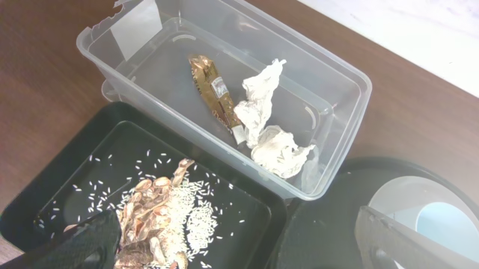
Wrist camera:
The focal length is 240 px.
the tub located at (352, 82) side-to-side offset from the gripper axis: right by 0.150 m
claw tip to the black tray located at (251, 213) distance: 0.241 m
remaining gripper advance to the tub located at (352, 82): 0.250 m
